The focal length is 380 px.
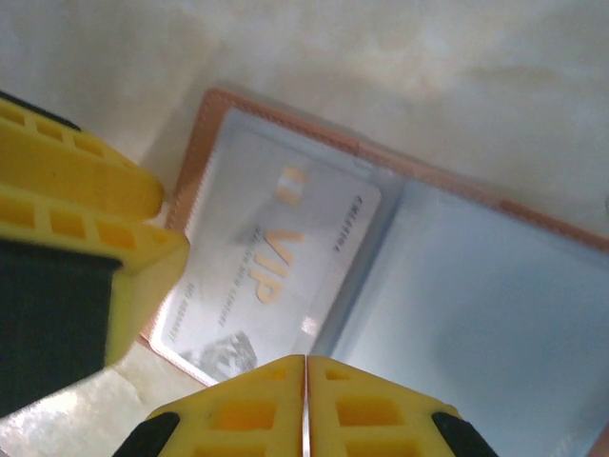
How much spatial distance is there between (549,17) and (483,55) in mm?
17

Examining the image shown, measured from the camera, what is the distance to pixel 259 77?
0.13 metres

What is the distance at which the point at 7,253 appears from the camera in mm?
68

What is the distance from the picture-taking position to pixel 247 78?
0.13 meters

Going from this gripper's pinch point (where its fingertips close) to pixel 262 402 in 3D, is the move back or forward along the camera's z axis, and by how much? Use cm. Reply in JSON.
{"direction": "back", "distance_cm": 2.3}

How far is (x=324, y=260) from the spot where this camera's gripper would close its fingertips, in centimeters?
3.6

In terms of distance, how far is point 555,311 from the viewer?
9.7 cm

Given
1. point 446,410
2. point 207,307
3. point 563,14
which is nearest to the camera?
point 446,410

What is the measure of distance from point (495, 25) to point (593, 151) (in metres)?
0.04

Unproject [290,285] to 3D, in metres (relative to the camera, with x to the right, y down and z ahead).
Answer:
(-0.005, 0.017, 0.121)

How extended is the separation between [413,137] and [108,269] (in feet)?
0.30

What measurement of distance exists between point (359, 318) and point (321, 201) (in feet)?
0.12

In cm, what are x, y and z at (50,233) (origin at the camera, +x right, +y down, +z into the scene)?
(-5.4, 0.0, 7.9)

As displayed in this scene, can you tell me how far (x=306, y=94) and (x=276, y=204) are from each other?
3.8cm

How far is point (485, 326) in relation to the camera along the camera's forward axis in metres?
0.10

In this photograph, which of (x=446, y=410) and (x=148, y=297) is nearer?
(x=446, y=410)

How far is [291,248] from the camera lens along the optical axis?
0.395 feet

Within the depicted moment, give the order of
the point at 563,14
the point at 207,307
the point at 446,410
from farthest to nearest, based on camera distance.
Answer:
the point at 207,307 > the point at 563,14 > the point at 446,410

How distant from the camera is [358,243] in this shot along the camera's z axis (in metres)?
0.11

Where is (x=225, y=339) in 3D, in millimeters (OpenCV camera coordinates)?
(-28, 38, 132)

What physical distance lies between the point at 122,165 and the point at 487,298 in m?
0.12

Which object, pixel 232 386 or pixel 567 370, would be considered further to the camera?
pixel 567 370

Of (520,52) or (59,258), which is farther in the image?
(520,52)

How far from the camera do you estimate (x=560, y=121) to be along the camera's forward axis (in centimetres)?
10.0

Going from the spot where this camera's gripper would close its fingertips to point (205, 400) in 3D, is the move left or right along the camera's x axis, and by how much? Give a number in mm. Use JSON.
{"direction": "left", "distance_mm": 19}

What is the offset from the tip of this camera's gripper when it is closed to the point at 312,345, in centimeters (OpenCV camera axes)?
(0.2, 0.1, 2.7)

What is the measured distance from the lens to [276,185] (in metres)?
0.12
